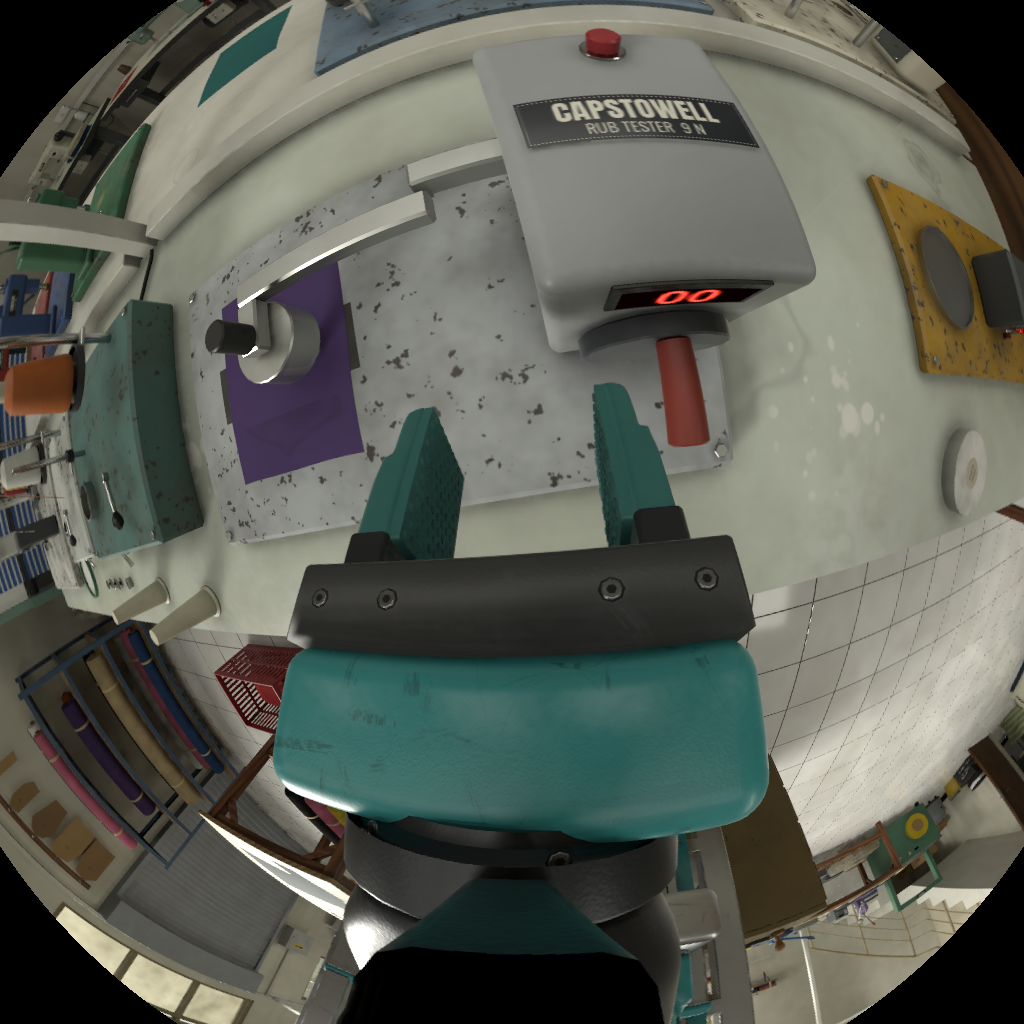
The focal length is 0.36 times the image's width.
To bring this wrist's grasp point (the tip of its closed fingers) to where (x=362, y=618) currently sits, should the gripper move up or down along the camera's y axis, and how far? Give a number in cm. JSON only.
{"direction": "down", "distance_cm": 4.8}

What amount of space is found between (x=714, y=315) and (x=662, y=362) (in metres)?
0.038

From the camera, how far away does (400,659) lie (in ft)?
0.206

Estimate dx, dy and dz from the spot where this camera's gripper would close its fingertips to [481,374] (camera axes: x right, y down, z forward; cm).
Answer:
(-2.6, -7.4, 12.9)

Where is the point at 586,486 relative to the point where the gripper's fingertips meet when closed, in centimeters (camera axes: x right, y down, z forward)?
(5.3, 0.8, 14.5)

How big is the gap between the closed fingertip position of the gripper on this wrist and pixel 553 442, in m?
0.140

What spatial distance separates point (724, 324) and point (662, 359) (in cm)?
4.2

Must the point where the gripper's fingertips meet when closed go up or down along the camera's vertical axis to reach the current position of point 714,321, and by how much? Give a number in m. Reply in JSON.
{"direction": "up", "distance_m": 0.064}

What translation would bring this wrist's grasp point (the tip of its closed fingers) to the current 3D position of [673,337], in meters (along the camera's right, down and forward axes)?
(0.071, -0.053, 0.016)

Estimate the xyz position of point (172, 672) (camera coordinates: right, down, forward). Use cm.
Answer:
(-286.2, 135.3, 195.0)

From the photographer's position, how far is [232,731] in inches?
77.66

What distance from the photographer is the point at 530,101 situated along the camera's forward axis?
0.082 m

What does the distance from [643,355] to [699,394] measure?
6.9cm

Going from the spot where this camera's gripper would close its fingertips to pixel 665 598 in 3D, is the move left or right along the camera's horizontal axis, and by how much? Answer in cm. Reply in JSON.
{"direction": "right", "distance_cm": 2.3}

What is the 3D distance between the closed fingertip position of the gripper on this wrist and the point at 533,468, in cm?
14.3

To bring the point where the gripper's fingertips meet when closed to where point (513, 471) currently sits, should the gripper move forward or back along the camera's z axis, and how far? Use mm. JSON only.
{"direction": "forward", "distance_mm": 145}

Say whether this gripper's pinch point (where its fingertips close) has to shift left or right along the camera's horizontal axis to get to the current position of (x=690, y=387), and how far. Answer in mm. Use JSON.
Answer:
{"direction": "right", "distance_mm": 78}

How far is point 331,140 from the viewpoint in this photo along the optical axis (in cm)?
22.2

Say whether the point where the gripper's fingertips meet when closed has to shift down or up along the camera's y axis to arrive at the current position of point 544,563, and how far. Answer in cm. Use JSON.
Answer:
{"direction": "down", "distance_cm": 3.7}

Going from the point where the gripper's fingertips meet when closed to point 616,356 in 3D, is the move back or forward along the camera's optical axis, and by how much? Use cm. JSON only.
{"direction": "forward", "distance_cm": 6.8}
